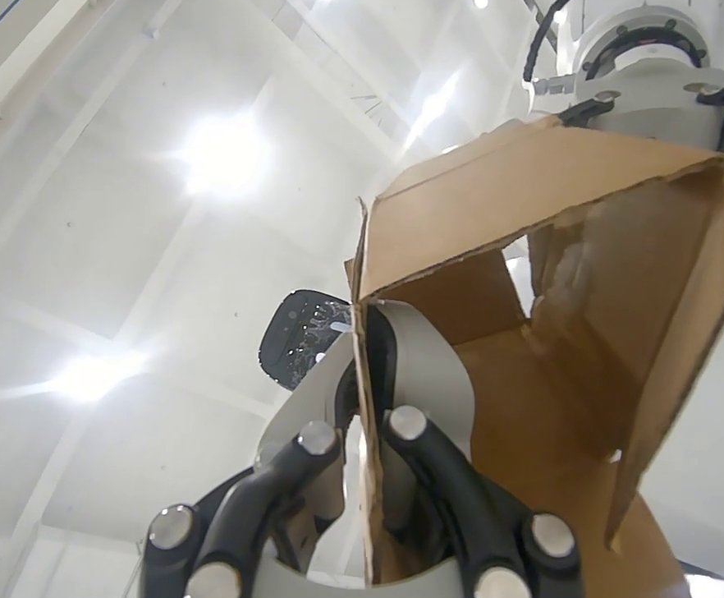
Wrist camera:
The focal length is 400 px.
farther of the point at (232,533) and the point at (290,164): The point at (290,164).
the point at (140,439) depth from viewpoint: 3.6 metres.
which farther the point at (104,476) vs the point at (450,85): The point at (450,85).
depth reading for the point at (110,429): 3.6 metres.
